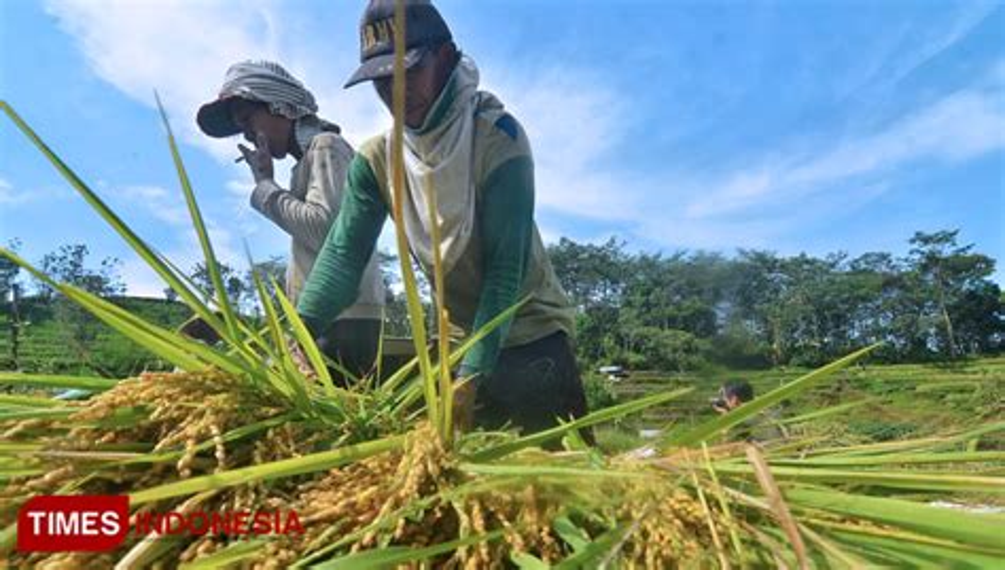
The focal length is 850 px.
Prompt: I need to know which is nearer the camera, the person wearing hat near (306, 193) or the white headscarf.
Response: the white headscarf

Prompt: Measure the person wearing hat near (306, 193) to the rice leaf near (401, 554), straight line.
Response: around 1.52 m

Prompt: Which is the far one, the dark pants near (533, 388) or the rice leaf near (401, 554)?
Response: the dark pants

